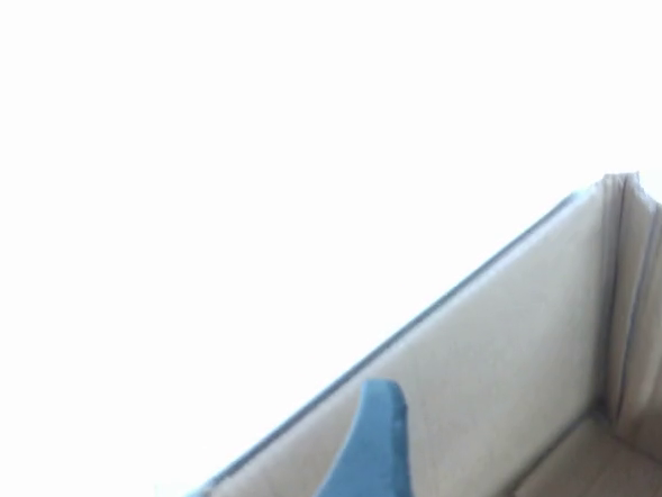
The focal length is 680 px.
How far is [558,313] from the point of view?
40.4 centimetres

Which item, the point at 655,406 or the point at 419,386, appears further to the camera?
the point at 655,406

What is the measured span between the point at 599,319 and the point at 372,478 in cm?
39.8

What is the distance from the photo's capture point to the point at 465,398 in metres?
0.38

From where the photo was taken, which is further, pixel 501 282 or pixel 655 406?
pixel 655 406

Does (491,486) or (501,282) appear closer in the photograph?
(501,282)

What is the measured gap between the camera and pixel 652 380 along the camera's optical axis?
1.434 ft

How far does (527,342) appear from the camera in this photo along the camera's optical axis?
39.6 cm

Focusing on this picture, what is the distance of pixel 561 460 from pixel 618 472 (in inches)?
1.44

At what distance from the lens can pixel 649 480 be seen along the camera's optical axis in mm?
451

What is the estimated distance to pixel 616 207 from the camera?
393mm

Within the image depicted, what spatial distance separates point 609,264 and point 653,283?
2.7 centimetres

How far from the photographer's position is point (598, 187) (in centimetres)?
37.4

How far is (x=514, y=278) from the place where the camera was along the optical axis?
35.6 cm

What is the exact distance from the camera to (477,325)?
0.35m

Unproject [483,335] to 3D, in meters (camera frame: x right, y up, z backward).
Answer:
(0.081, -0.046, -0.361)

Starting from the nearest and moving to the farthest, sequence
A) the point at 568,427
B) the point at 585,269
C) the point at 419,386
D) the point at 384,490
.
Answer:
1. the point at 384,490
2. the point at 419,386
3. the point at 585,269
4. the point at 568,427

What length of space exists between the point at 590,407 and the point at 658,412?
56 mm

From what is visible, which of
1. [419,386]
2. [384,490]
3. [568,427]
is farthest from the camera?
[568,427]

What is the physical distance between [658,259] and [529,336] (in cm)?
8.5

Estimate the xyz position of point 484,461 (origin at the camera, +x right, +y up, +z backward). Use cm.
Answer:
(9.5, -13.2, -42.0)

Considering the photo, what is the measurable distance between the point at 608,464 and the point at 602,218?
7.21 inches

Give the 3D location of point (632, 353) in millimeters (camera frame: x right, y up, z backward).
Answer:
(194, -68, -440)
